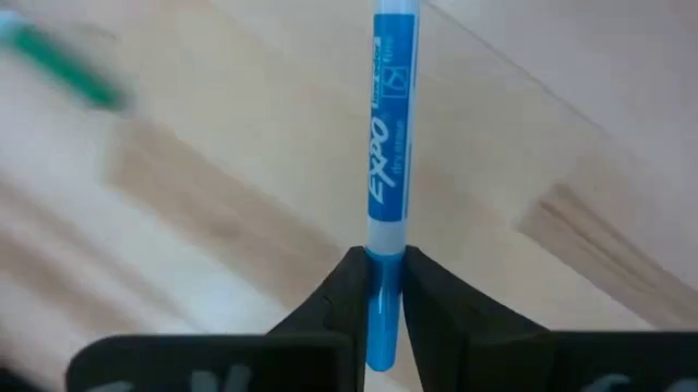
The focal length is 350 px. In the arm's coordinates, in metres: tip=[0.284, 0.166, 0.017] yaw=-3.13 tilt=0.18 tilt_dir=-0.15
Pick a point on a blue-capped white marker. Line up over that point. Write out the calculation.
Blue-capped white marker: pixel (396, 20)
Going straight down, the gripper lands at: (385, 259)
Error right in the picture ≈ 0.002 m
Error up in the picture ≈ 0.064 m
Picture right, in the arm's axes = (cos(yaw), sin(yaw)) = (cos(-3.13), sin(-3.13)) = (-1.000, -0.012)
Picture up, in the arm's axes = (-sin(yaw), cos(yaw)) = (0.012, -1.000)
Move = error right × picture right + error up × picture up = 0.002 × (-1.000, -0.012) + 0.064 × (0.012, -1.000) = (-0.001, -0.064) m
Goal = tip + move = (0.284, 0.166) + (-0.001, -0.064) = (0.283, 0.102) m
Distance to move = √((-0.001)² + (-0.064)²) = 0.064 m
Already lined up (within 0.02 m)? 0.064 ≥ 0.02, so no
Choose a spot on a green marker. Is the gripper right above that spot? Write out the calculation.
Green marker: pixel (23, 37)
Going straight down, the gripper lands at: (385, 259)
Error right in the picture ≈ -0.149 m
Error up in the picture ≈ 0.069 m
Picture right, in the arm's axes = (cos(yaw), sin(yaw)) = (cos(-3.13), sin(-3.13)) = (-1.000, -0.012)
Picture up, in the arm's axes = (-sin(yaw), cos(yaw)) = (0.012, -1.000)
Move = error right × picture right + error up × picture up = -0.149 × (-1.000, -0.012) + 0.069 × (0.012, -1.000) = (0.150, -0.067) m
Goal = tip + move = (0.284, 0.166) + (0.150, -0.067) = (0.434, 0.099) m
Distance to move = √(0.150² + (-0.067)²) = 0.164 m
Lined up (within 0.02 m)? 0.164 ≥ 0.02, so no
